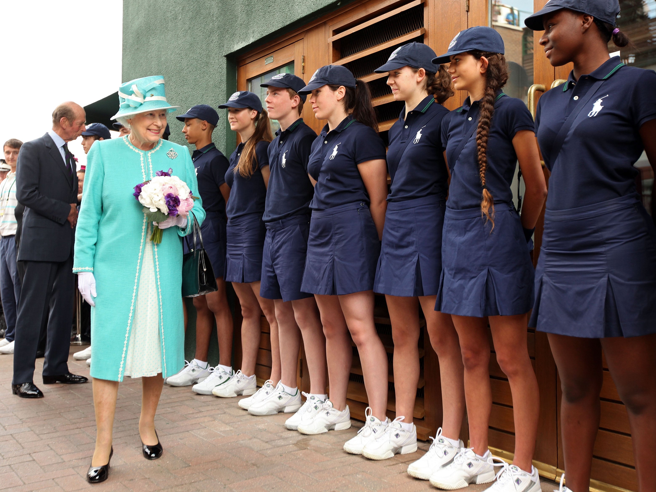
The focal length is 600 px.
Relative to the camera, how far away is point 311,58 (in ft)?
15.4

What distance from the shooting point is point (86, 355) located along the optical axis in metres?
6.16

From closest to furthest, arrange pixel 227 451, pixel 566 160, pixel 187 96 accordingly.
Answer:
1. pixel 566 160
2. pixel 227 451
3. pixel 187 96

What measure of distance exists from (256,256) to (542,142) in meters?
2.56

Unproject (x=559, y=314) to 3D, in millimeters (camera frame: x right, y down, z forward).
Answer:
(851, 254, 2225)

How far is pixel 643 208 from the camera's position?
2.14 m

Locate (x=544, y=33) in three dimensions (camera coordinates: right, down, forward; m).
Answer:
(0.89, -0.88, 2.49)

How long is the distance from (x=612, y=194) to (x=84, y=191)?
95.5 inches

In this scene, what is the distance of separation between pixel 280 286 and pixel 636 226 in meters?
2.34

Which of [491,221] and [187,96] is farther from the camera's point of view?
[187,96]

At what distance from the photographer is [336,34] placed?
4.47 metres

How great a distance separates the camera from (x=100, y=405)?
9.75 ft

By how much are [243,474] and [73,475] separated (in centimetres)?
85

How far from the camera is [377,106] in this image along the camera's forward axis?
4059mm

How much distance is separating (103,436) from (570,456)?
2.15 metres

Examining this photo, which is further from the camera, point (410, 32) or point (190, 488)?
point (410, 32)

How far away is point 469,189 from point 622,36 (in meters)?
0.84

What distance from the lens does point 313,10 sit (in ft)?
14.8

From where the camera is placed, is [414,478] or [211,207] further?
[211,207]

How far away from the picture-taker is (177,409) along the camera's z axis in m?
4.27

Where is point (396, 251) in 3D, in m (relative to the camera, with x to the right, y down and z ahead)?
(0.36, 0.03, 3.20)

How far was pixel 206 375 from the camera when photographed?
5208 millimetres

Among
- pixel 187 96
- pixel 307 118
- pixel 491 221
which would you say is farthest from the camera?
pixel 187 96
